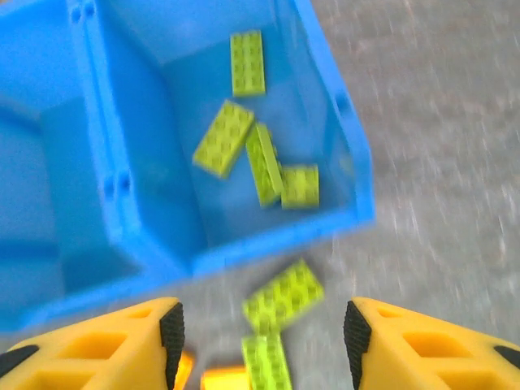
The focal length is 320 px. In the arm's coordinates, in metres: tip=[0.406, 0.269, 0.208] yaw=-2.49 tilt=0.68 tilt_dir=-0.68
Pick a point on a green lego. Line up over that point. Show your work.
Green lego: pixel (217, 152)
Going straight down, the gripper lands at: (304, 276)
Error right in the image ≈ -0.075 m
Error up in the image ≈ 0.108 m
Image right, in the arm's axes = (cos(yaw), sin(yaw)) = (cos(-2.49), sin(-2.49)) = (-0.795, -0.606)
Image up, in the arm's axes = (-sin(yaw), cos(yaw)) = (0.606, -0.795)
Move = error right × image right + error up × image up = -0.075 × (-0.795, -0.606) + 0.108 × (0.606, -0.795) = (0.125, -0.040) m
Goal = tip + move = (0.406, 0.269) + (0.125, -0.040) = (0.531, 0.229) m
Distance to move = √(0.125² + (-0.040)²) = 0.131 m
Already lined up (within 0.02 m)? 0.131 ≥ 0.02, so no
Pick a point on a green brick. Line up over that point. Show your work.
Green brick: pixel (289, 296)
Going straight down, the gripper lands at: (304, 276)
Error right in the image ≈ -0.012 m
Error up in the image ≈ -0.015 m
Image right, in the arm's axes = (cos(yaw), sin(yaw)) = (cos(-2.49), sin(-2.49)) = (-0.795, -0.606)
Image up, in the arm's axes = (-sin(yaw), cos(yaw)) = (0.606, -0.795)
Move = error right × image right + error up × image up = -0.012 × (-0.795, -0.606) + (-0.015) × (0.606, -0.795) = (0.000, 0.019) m
Goal = tip + move = (0.406, 0.269) + (0.000, 0.019) = (0.406, 0.288) m
Distance to move = √(0.000² + 0.019²) = 0.019 m
Already lined up (within 0.02 m)? 0.019 < 0.02, so yes
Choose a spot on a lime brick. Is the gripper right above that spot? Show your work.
Lime brick: pixel (301, 194)
Going straight down, the gripper lands at: (304, 276)
Error right in the image ≈ 0.000 m
Error up in the image ≈ 0.068 m
Image right, in the arm's axes = (cos(yaw), sin(yaw)) = (cos(-2.49), sin(-2.49)) = (-0.795, -0.606)
Image up, in the arm's axes = (-sin(yaw), cos(yaw)) = (0.606, -0.795)
Move = error right × image right + error up × image up = 0.000 × (-0.795, -0.606) + 0.068 × (0.606, -0.795) = (0.041, -0.054) m
Goal = tip + move = (0.406, 0.269) + (0.041, -0.054) = (0.447, 0.215) m
Distance to move = √(0.041² + (-0.054)²) = 0.068 m
Lined up (within 0.02 m)? 0.068 ≥ 0.02, so no
